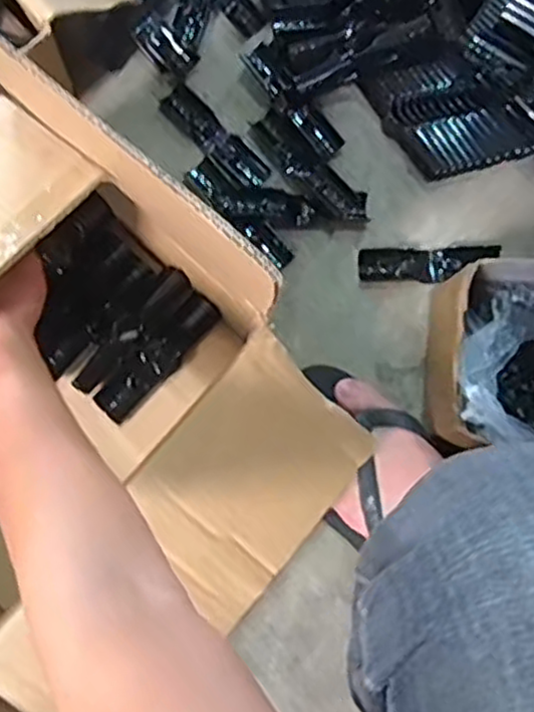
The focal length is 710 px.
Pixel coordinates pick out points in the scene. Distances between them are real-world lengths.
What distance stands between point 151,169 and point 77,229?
0.255 metres

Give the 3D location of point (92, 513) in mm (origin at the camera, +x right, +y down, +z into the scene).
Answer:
(-90, 80, 370)

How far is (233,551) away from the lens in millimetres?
537

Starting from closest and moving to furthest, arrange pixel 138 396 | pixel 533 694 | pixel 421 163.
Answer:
pixel 533 694
pixel 138 396
pixel 421 163

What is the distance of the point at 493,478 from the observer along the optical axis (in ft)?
0.759

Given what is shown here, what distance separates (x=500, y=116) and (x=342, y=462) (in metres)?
0.357

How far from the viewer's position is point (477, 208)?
2.261ft

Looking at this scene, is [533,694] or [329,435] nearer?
[533,694]

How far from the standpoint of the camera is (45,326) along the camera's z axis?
0.601 meters

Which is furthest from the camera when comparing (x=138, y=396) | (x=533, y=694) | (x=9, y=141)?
(x=138, y=396)

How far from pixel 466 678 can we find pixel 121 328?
45.6 centimetres

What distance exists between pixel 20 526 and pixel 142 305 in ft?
0.920

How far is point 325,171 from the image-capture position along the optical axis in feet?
2.172

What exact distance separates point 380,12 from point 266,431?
1.385ft

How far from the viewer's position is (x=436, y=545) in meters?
0.223

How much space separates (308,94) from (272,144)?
0.059 m

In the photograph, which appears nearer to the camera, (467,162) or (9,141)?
(9,141)

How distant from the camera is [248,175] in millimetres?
669

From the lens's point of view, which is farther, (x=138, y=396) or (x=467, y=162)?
(x=467, y=162)

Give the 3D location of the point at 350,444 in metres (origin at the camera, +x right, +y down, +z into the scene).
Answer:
(0.062, 0.065, 0.565)

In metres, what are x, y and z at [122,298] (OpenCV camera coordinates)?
(-0.126, -0.051, 0.612)

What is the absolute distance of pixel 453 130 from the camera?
67.4 centimetres

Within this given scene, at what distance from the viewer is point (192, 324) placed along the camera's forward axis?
2.054 feet
